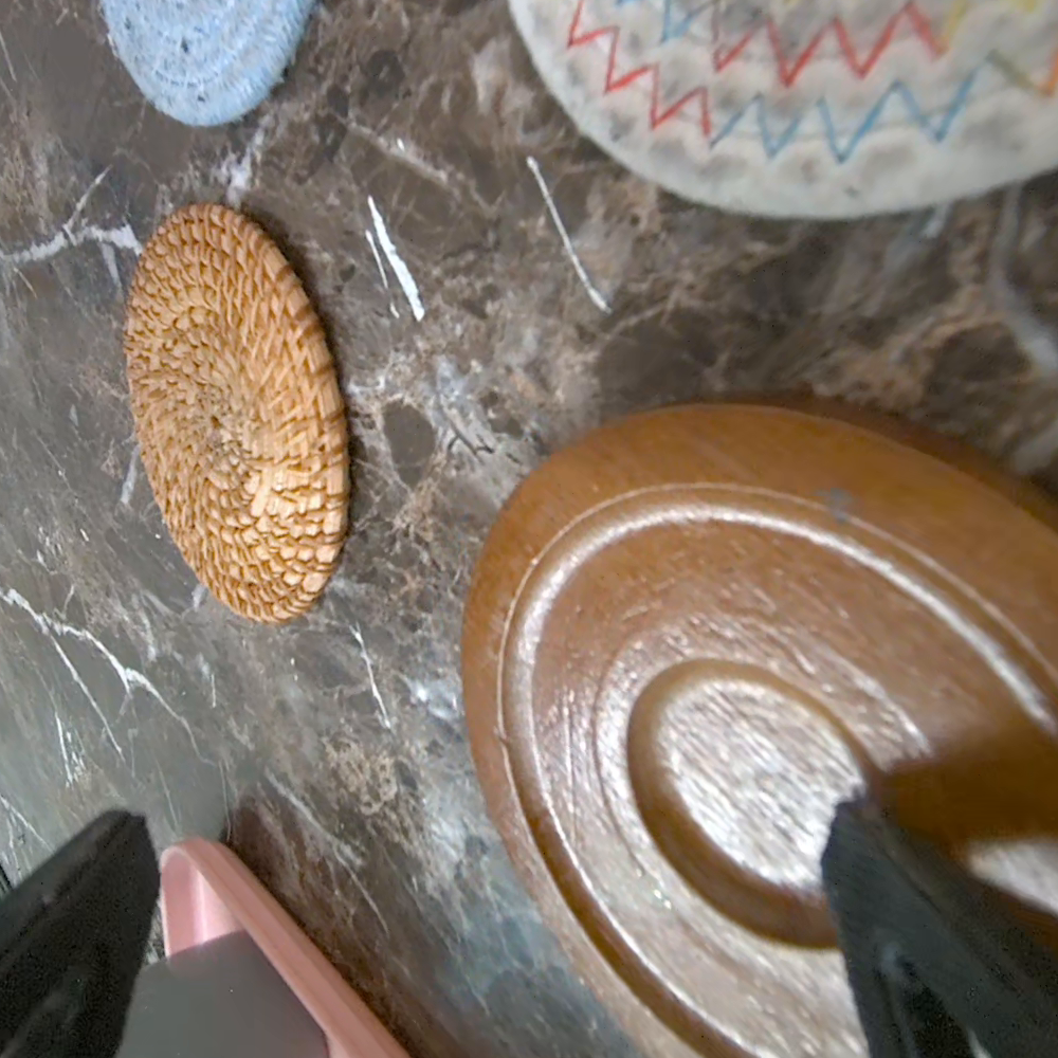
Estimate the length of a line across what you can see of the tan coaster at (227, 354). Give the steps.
Real span ~ 10.3 cm
Edge pixels: (202, 205), (275, 621)
Span in pixels = sqrt((275 - 202)**2 + (621 - 205)**2) = 422 px
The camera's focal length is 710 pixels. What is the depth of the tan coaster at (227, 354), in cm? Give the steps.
Distance = focal length * real span / span in pixels = 710 * 10.3 / 422 = 17.3 cm
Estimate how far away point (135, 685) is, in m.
0.289
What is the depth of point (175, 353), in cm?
20.2
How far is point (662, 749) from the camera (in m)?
0.107
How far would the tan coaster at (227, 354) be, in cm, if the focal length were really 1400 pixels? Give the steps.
Distance = focal length * real span / span in pixels = 1400 * 10.3 / 422 = 34.2 cm
